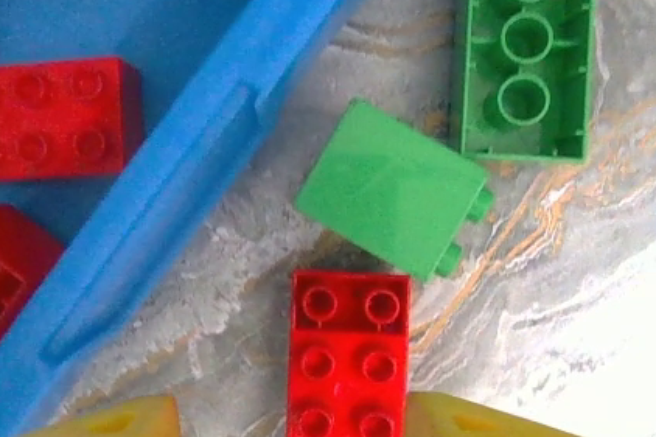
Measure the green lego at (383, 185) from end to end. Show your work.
Real span ≈ 3.8 cm
Edges: (324, 152), (459, 228)
Span in the image = sqrt((459 - 324)^2 + (228 - 152)^2) = 155 px
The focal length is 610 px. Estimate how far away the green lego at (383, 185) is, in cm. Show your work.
Distance from the camera = focal length * real span / span in the image = 610 * 3.8 / 155 = 15.0 cm
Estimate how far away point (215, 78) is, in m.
0.13
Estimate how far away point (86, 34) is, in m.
0.19
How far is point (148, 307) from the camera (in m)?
0.19
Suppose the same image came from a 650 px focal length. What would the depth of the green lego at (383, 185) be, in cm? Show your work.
Distance from the camera = focal length * real span / span in the image = 650 * 3.8 / 155 = 15.9 cm
